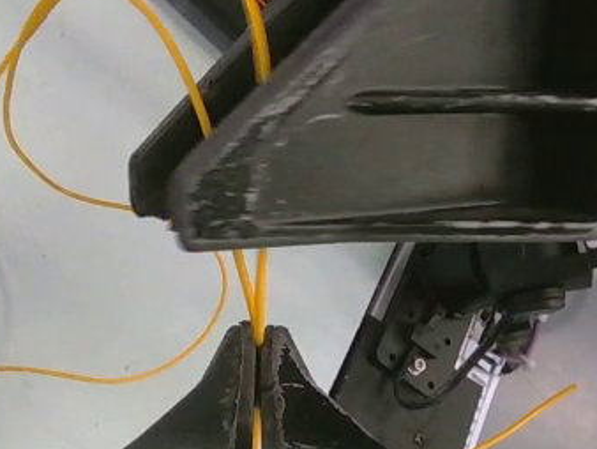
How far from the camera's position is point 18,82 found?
0.46 m

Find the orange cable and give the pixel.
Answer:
(258, 290)

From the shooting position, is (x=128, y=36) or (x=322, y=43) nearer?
(x=322, y=43)

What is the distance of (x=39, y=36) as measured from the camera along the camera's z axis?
1.556ft

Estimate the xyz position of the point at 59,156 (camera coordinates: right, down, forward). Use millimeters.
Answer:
(-160, -45, 455)

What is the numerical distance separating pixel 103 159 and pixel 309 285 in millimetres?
175

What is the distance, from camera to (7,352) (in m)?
0.40

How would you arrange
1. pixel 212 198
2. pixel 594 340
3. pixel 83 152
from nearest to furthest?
pixel 212 198
pixel 83 152
pixel 594 340

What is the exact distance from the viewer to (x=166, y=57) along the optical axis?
51.9 cm

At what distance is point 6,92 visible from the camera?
0.44 m

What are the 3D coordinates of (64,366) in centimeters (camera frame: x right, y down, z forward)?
(-14.5, 8.8, 41.6)

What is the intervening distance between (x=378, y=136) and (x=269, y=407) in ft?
0.18

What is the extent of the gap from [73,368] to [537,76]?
357mm

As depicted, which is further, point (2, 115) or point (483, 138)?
point (2, 115)

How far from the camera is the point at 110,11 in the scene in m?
0.51

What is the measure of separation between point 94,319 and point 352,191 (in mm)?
343

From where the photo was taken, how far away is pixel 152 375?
0.44m

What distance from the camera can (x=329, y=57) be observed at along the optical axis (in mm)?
121
